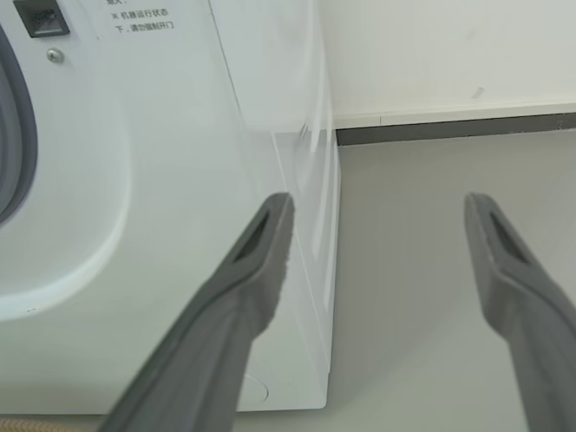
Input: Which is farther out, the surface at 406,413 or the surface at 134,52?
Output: surface at 406,413
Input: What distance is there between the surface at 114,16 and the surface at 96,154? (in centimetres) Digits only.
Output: 11.7
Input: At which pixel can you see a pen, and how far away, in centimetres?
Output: Pen not found.
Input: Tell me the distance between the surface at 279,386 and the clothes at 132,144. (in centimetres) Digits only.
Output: Not in the image.
